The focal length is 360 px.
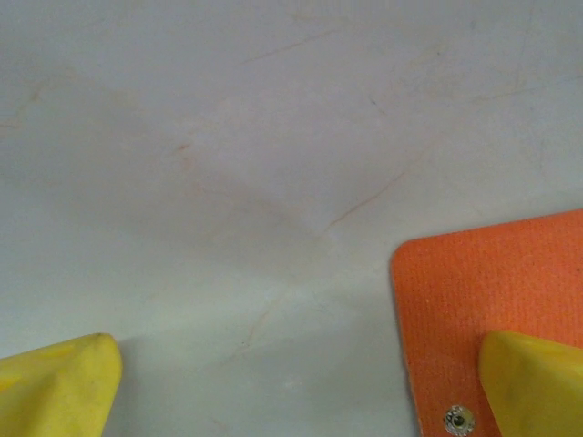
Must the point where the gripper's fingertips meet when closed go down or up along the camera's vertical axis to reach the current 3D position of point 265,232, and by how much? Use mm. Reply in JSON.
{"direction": "up", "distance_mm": 31}

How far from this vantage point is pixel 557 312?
0.314ft

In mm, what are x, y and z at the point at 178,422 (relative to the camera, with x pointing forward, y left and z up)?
(104, 33, -60)

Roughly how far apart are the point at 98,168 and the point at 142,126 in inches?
0.67

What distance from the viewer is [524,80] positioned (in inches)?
3.63

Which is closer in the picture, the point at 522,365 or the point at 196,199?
the point at 522,365

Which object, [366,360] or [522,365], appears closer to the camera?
[522,365]

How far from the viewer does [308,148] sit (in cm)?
9.6

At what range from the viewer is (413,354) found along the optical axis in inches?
3.88

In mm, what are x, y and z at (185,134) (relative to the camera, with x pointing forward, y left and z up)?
(96, 29, 23)

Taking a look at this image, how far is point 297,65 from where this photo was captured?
94 millimetres

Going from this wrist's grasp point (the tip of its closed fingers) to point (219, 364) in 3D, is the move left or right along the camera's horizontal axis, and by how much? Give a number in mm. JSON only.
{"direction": "left", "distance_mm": 22}

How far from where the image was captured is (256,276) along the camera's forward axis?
9.9cm

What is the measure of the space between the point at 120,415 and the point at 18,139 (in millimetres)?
84

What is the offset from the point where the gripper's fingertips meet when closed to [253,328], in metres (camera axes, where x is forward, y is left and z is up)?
(0.007, 0.012, 0.004)

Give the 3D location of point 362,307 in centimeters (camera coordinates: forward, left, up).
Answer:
(9.9, -1.9, -2.5)

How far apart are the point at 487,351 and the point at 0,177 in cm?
13.9

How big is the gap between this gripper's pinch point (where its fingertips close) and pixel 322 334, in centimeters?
1.0

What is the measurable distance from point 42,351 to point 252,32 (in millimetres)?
93

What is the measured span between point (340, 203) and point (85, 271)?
0.244ft

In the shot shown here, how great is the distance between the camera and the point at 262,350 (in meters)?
0.101

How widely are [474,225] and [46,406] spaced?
0.107 m

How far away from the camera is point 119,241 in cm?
10.0

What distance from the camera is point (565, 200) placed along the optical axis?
0.095 metres
